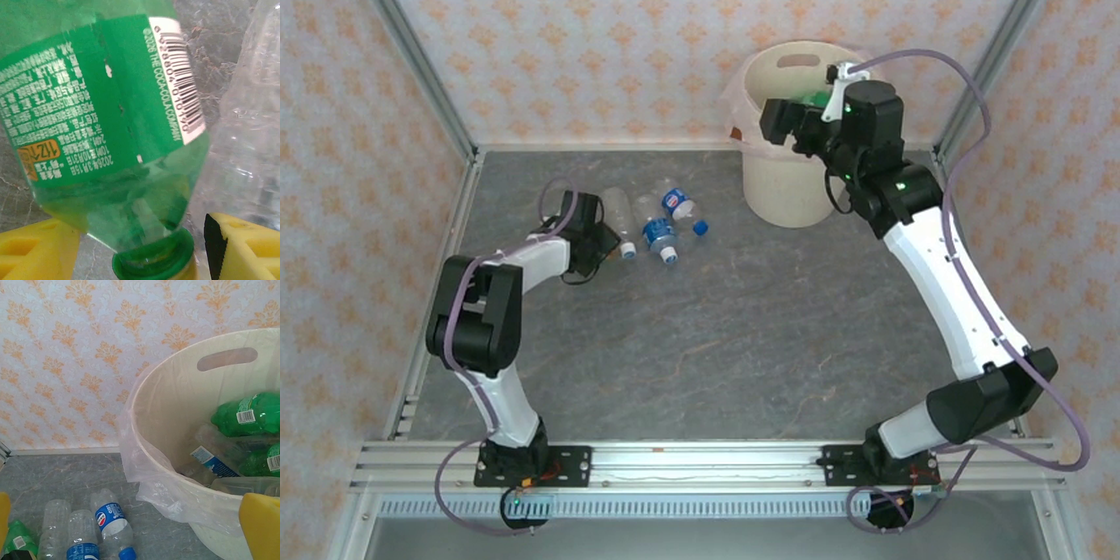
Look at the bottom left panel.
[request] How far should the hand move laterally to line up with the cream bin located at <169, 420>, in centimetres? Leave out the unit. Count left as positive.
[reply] -7.6
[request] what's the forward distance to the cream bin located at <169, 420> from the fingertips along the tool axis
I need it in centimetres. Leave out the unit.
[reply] 28.4
